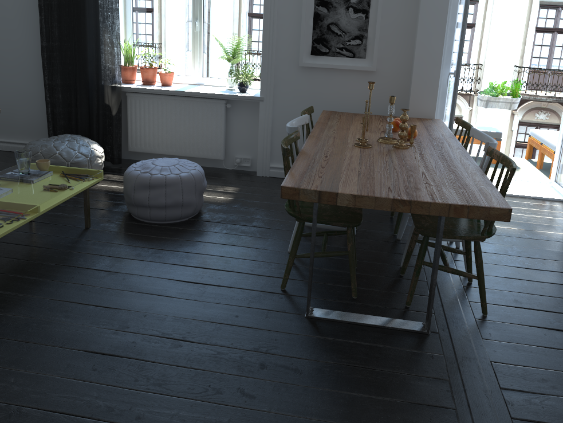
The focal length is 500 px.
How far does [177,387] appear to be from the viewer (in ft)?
7.01

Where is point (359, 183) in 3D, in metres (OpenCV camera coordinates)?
(0.38, -0.14, 2.44)

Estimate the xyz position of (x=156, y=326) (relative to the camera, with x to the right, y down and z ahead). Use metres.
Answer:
(-0.60, 0.54, 2.51)

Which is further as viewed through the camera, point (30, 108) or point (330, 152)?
point (30, 108)

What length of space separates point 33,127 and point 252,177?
2.35 metres

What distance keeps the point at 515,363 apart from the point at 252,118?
10.5 feet

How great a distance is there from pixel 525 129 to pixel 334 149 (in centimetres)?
1102

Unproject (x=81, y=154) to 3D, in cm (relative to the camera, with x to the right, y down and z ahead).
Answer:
(-168, -48, 423)

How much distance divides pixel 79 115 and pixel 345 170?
10.7ft

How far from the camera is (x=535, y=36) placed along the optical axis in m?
11.4

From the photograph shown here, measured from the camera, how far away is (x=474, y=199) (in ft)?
7.50

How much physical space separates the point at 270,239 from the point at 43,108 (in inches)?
120

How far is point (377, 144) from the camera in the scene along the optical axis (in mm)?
3229

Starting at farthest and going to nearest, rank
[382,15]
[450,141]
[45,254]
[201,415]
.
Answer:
[382,15] → [450,141] → [45,254] → [201,415]

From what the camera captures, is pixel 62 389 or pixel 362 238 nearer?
pixel 62 389

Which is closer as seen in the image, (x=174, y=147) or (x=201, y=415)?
(x=201, y=415)

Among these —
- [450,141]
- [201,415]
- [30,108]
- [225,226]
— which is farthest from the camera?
[30,108]

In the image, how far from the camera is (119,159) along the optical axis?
4.93m

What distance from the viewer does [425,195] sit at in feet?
7.59

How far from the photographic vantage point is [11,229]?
2619 mm

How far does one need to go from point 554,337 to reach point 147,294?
2.09 metres

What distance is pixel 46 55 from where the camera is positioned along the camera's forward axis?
4684mm

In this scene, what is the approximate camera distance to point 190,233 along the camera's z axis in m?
3.54
